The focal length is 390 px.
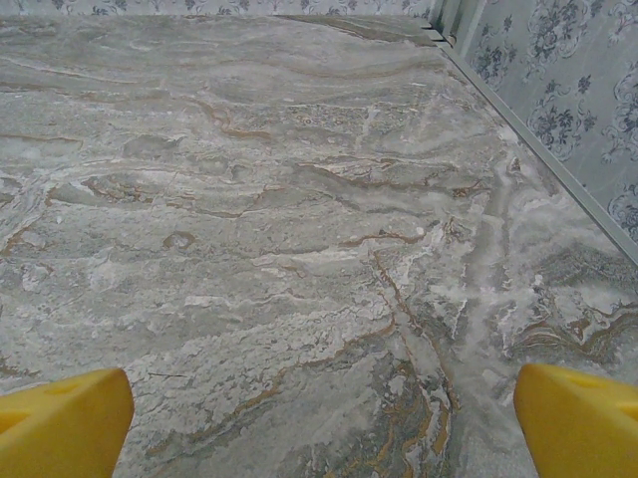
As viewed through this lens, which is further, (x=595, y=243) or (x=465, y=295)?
(x=595, y=243)

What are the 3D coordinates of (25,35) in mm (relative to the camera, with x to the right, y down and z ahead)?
(-229, -159, 300)

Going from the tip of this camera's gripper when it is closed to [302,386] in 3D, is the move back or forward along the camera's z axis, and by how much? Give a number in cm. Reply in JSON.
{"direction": "forward", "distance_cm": 5.8}

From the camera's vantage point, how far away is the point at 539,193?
238mm

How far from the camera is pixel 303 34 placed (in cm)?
34.7

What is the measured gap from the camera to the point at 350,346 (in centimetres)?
16.4

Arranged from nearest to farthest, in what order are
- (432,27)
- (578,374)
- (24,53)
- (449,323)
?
(578,374), (449,323), (24,53), (432,27)

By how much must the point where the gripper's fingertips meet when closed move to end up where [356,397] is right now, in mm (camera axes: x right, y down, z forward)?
(13, 26, 57)

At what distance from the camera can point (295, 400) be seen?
14.7cm

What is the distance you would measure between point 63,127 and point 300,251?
0.556 ft

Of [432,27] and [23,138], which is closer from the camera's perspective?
[23,138]

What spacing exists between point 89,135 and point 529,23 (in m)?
0.380

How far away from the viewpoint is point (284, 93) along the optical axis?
11.10 inches

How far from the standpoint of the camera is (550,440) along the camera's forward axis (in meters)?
0.081

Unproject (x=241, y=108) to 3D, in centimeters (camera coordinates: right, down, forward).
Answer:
(-5.4, -9.0, 26.5)

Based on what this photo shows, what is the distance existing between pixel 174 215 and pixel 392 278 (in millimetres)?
114

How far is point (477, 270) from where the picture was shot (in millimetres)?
196

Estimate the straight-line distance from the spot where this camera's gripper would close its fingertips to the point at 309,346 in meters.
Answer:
0.069

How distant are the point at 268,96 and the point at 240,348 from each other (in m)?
0.189

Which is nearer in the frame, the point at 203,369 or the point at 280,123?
the point at 203,369

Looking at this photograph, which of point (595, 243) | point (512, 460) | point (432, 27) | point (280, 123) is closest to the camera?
point (512, 460)

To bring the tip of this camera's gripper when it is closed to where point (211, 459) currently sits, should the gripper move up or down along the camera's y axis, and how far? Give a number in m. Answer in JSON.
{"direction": "down", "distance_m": 0.040}

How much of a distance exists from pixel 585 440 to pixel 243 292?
134 millimetres

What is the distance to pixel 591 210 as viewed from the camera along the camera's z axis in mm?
230

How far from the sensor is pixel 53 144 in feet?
0.735

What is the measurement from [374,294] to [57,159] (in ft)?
0.623

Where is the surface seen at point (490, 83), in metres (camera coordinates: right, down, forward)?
(0.183, -0.168, 0.415)
